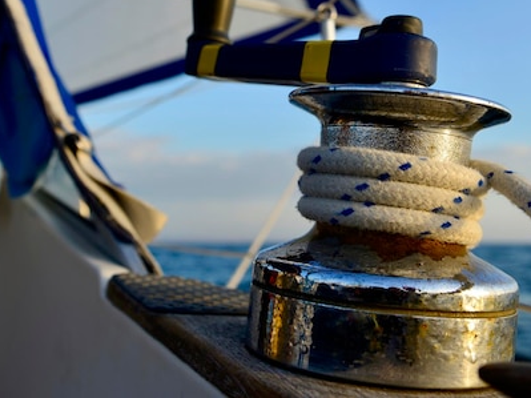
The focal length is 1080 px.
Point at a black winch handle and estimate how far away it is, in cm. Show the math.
Pixel: (297, 57)
Opposite edges: (193, 7), (435, 79)
Size in pixels = sqrt((435 - 193)^2 + (79 - 7)^2) = 252 px
Physical size ≈ 13.5 cm
Distance = focal length * physical size / size in pixels = 1080 * 13.5 / 252 = 57.9 cm
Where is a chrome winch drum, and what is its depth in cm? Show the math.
Pixel: (381, 277)
Opposite edges: (375, 384), (402, 85)
Size in pixels = sqrt((402 - 375)^2 + (384 - 85)^2) = 300 px
Physical size ≈ 14.3 cm
Distance = focal length * physical size / size in pixels = 1080 * 14.3 / 300 = 51.5 cm
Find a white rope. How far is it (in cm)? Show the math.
Pixel: (391, 193)
Opposite edges: (301, 177), (482, 209)
Size in pixels = sqrt((482 - 301)^2 + (209 - 177)^2) = 184 px
Physical size ≈ 8.9 cm
Distance = focal length * physical size / size in pixels = 1080 * 8.9 / 184 = 52.2 cm
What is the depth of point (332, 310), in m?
0.507
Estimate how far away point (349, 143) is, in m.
0.545
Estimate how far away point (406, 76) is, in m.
0.530
